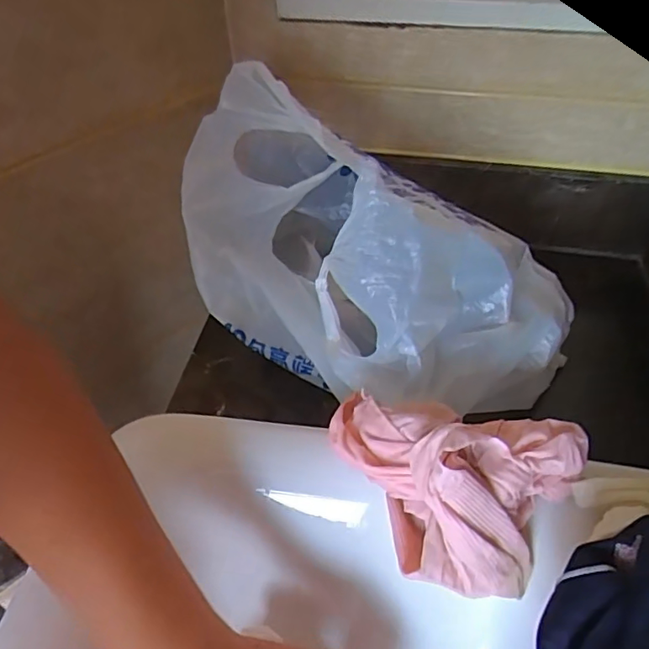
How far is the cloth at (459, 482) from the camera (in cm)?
31.4
